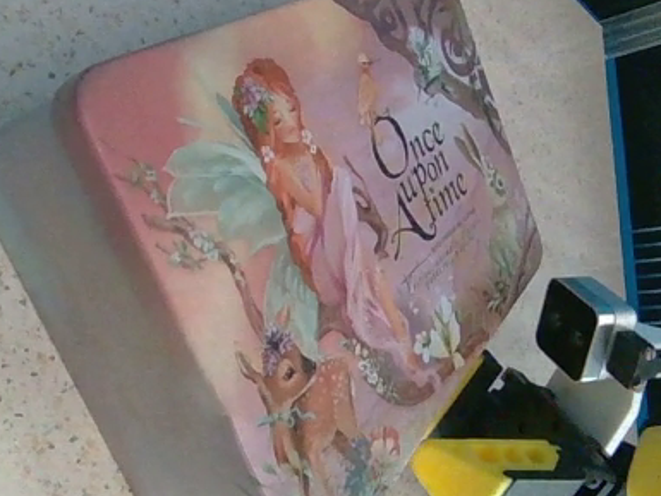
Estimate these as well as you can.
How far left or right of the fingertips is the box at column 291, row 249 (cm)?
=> 0.3 centimeters to the left
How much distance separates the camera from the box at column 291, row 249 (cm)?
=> 23.0 centimeters
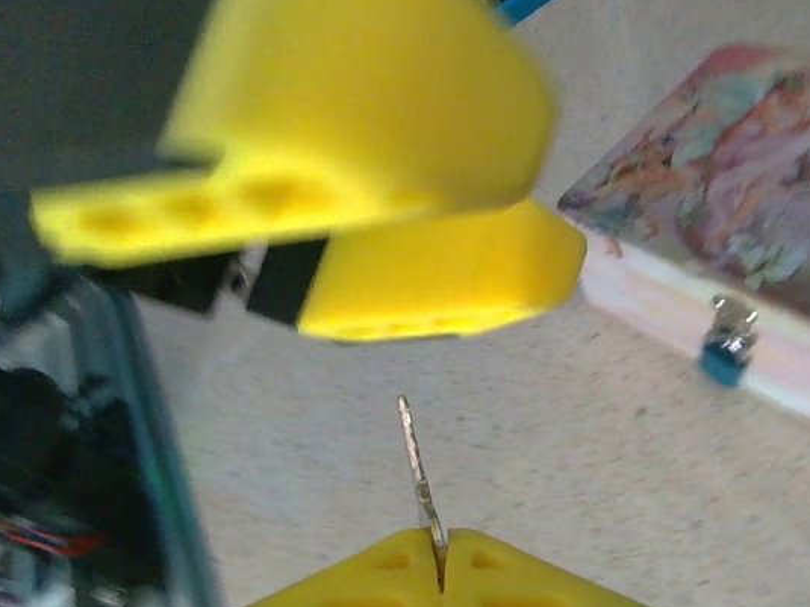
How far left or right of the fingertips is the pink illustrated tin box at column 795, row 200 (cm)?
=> 18.2 centimeters to the right
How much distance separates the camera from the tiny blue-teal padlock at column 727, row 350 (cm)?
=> 30.7 centimeters
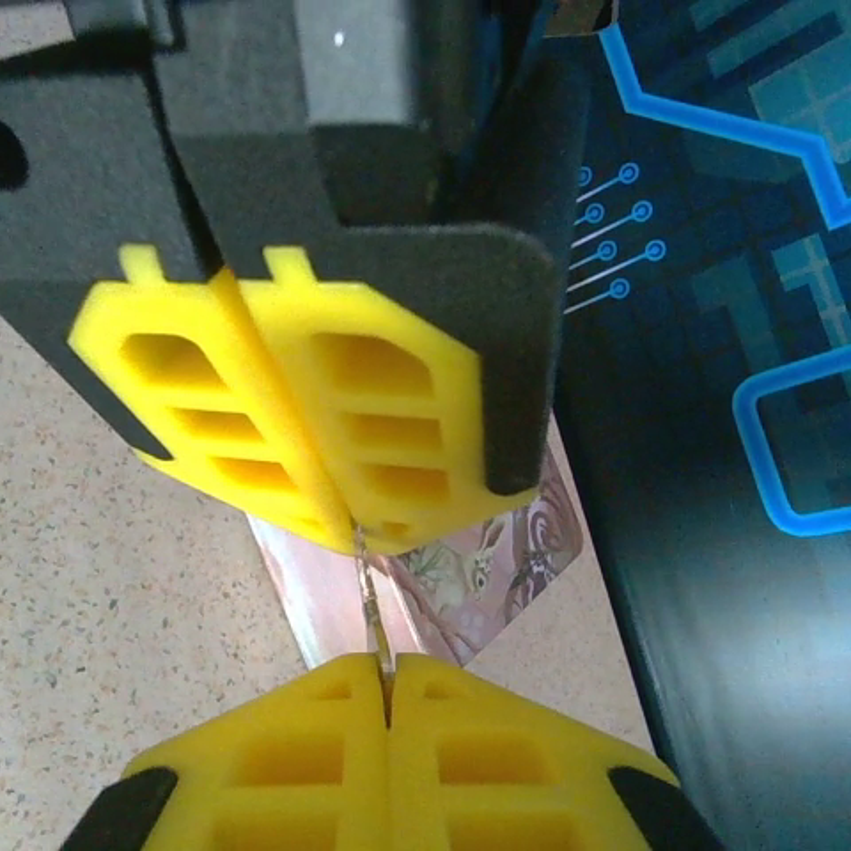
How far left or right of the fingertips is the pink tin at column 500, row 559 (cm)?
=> 6.3 centimeters to the right
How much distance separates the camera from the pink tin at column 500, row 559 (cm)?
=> 37.0 centimeters
